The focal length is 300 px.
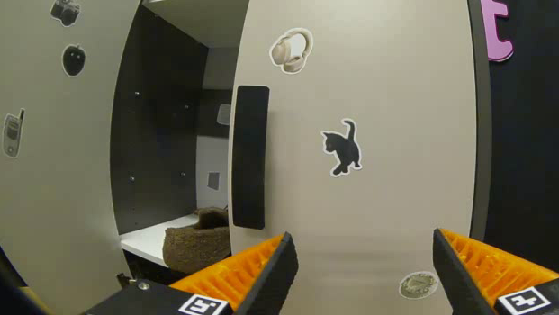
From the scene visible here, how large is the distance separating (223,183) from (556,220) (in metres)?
0.93

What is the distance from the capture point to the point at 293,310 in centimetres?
29.9

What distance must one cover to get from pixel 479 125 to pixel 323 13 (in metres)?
0.21

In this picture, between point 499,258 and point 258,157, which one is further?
point 258,157

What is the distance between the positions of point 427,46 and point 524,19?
783 mm

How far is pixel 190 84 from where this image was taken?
59.7 centimetres

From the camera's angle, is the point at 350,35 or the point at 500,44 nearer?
the point at 350,35

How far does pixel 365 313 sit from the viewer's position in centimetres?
27.9

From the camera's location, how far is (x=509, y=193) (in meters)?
0.62

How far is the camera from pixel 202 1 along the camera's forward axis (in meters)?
0.38

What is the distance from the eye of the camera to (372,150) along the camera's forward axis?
0.26m

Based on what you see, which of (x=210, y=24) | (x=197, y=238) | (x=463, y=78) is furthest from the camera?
(x=210, y=24)

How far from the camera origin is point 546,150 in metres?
0.56

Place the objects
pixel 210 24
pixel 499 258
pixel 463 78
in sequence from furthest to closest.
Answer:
pixel 210 24 → pixel 463 78 → pixel 499 258

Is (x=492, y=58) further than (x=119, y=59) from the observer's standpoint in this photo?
Yes

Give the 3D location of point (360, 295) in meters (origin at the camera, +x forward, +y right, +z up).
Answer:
(0.279, 0.074, -0.179)

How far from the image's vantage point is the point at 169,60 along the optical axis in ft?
1.68

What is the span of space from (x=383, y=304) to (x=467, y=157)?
0.21m

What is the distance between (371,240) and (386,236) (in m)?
0.02

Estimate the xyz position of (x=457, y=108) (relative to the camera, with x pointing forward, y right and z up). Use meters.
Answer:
(0.238, 0.173, 0.049)

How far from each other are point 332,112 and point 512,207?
0.73 meters

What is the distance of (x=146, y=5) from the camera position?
1.294 feet

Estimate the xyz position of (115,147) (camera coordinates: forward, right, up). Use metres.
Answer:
(0.409, -0.267, 0.001)
